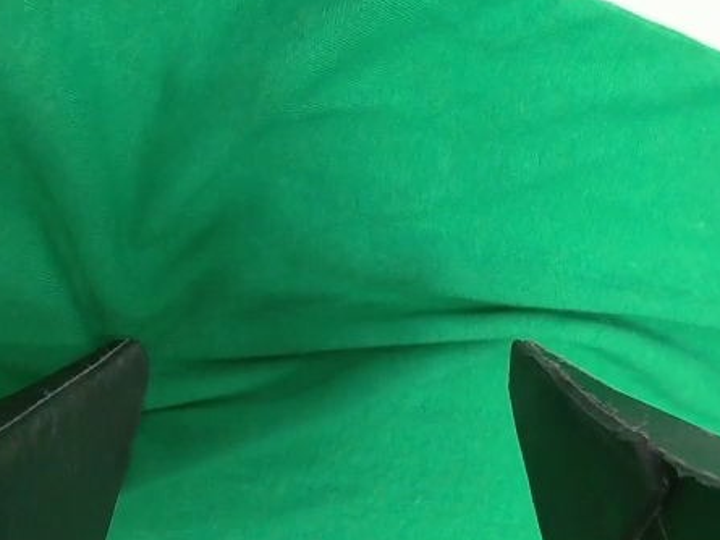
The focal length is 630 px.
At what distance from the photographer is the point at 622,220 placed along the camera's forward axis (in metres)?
0.210

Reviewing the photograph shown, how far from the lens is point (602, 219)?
0.676ft

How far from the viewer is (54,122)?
137 mm

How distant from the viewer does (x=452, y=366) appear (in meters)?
0.195

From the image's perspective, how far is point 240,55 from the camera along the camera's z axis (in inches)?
5.87

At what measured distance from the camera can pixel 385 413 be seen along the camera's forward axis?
191 mm

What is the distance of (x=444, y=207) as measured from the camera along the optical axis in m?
0.178

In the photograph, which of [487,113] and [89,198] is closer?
[89,198]

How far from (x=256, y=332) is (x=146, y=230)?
3.9 centimetres

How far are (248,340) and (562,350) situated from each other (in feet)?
0.344

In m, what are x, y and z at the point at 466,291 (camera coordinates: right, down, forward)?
(0.031, 0.006, 0.187)

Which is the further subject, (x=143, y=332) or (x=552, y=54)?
(x=552, y=54)

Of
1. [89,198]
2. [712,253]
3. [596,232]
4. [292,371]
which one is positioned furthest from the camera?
[712,253]

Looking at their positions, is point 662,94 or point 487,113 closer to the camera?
point 487,113

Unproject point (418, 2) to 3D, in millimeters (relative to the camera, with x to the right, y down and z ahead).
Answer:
(15, -69, 161)

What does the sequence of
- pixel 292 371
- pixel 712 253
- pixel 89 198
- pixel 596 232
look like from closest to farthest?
pixel 89 198
pixel 292 371
pixel 596 232
pixel 712 253

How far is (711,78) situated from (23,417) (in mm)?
224

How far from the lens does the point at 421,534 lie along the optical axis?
0.687ft

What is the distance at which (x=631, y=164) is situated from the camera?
208 millimetres

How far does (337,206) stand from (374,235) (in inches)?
0.51

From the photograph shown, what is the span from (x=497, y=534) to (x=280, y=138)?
15.5cm

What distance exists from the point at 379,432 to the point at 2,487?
0.392 ft

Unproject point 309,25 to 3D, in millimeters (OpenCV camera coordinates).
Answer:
(-12, -60, 152)
